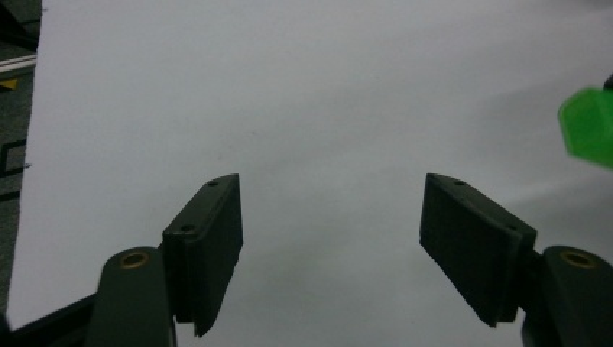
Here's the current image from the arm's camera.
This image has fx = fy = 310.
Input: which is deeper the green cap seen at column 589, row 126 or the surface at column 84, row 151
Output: The surface at column 84, row 151
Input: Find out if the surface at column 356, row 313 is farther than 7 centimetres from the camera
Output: Yes
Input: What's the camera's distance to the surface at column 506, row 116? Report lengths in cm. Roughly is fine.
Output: Approximately 17 centimetres
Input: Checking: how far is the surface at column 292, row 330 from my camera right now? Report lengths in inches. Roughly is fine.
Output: Approximately 5 inches
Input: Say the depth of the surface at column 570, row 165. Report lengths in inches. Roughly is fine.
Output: Approximately 6 inches
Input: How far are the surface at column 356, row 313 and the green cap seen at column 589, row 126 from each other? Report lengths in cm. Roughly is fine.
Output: Approximately 10 centimetres
